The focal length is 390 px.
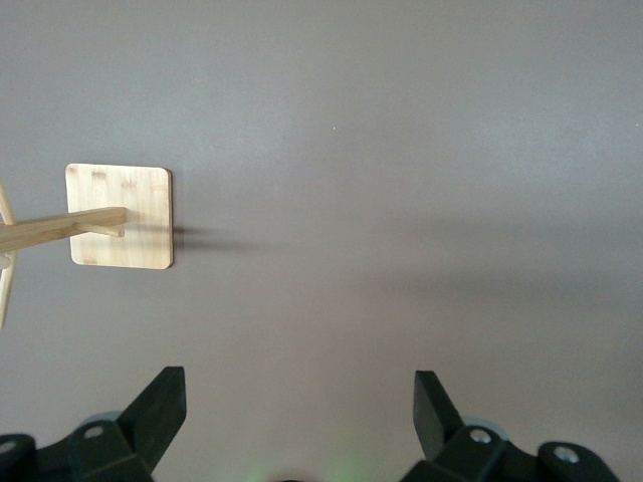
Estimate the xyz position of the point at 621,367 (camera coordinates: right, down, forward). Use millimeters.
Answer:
(499, 205, 649)

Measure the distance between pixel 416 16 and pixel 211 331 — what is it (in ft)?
1.911

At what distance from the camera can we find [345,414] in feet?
2.212

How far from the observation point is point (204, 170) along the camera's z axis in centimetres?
60.4

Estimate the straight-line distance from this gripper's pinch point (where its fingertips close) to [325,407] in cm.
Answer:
55.3

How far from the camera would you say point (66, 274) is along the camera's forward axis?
0.639 m

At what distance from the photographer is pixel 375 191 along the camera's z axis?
0.605 m

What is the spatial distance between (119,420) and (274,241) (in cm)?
50.9

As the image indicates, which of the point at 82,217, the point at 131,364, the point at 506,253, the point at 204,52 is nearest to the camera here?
the point at 82,217

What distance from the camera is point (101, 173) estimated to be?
0.599m

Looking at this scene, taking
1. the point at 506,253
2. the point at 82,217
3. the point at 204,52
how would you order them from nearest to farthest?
the point at 82,217
the point at 204,52
the point at 506,253

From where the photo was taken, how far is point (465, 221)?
611 mm

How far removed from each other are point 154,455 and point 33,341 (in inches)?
27.67

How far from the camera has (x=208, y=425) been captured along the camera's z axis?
0.684 meters

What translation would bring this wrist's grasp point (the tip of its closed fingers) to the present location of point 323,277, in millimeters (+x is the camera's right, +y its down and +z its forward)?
(8, -10, 467)

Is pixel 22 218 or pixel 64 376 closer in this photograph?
pixel 22 218

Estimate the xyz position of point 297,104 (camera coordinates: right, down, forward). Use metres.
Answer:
(-0.040, -0.211, 0.584)

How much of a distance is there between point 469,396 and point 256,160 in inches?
20.85

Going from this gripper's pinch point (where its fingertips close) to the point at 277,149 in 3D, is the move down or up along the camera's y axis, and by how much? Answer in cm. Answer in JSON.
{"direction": "up", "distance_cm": 21.0}

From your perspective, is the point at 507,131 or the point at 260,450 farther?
the point at 260,450

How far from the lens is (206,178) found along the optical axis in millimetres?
606

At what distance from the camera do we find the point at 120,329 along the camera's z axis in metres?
0.654

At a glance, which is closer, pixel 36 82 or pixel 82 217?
pixel 82 217

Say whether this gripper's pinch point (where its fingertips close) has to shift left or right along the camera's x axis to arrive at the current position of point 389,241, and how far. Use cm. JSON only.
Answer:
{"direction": "right", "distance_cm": 11.3}

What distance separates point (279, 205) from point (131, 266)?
0.854ft

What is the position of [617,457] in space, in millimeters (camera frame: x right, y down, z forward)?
(512, 371, 678)

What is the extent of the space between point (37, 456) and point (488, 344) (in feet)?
2.145
